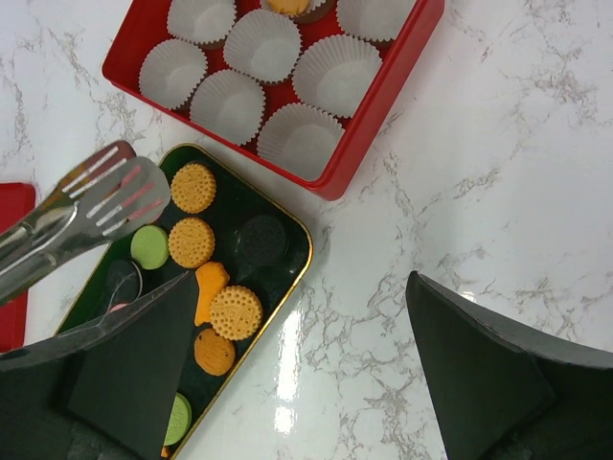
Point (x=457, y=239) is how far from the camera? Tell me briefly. About 29.7 cm from the camera.
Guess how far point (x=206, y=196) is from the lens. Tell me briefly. Its depth is about 35.2 cm.
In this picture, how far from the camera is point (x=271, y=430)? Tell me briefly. Depth: 33.1 cm.
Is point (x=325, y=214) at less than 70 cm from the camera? Yes.
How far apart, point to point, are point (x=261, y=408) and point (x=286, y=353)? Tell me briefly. 5.7 cm
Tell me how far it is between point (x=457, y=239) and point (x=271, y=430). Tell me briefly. Roughly 23.1 cm in a straight line.
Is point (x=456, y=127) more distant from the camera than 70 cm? No.
